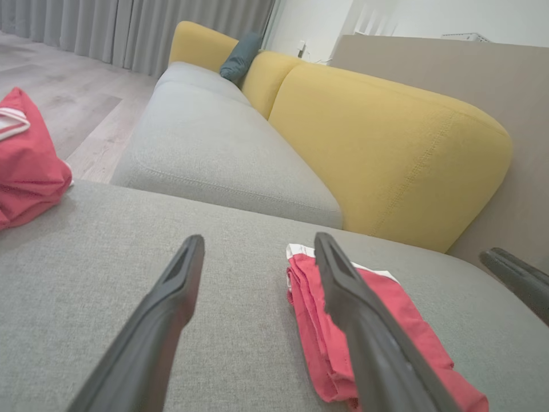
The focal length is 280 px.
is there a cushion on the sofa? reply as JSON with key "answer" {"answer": "yes"}
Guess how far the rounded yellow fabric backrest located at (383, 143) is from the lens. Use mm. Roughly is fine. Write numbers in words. Seven hundred fifty-one millimetres
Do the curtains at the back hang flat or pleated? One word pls Pleated
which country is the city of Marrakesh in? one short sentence Marrakesh is in Morocco.
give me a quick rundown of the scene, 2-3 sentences A grey sofa with yellow backrests fills most of the view, with a dark teal cushion at its far end. Two red fabric items with white trim are on the near seat, one folded on the right and one bunched up at the left edge. Dark gripper fingers show in the foreground, with a light wood-look floor and grey curtains behind.
